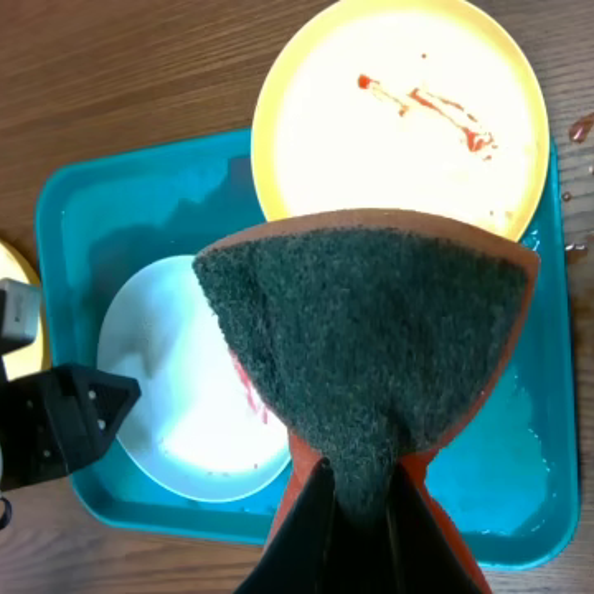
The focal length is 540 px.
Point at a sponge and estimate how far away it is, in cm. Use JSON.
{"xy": [368, 304], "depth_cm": 8.4}
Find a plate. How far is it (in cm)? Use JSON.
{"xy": [401, 124], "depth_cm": 34.0}
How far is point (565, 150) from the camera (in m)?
0.321
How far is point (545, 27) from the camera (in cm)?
31.9
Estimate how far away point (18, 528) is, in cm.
51.8
